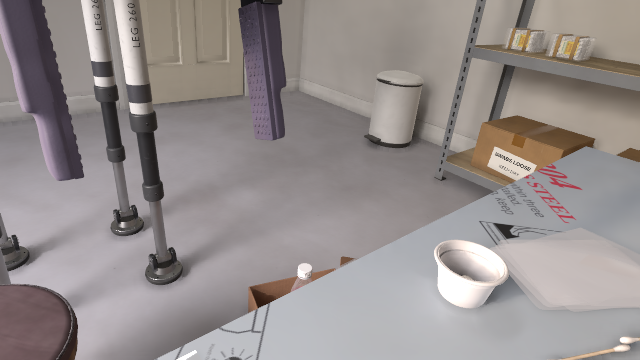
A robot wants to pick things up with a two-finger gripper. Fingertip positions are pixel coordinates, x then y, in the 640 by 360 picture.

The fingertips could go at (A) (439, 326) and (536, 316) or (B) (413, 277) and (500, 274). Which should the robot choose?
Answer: B

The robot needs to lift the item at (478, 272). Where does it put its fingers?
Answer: [[415, 267], [515, 304]]

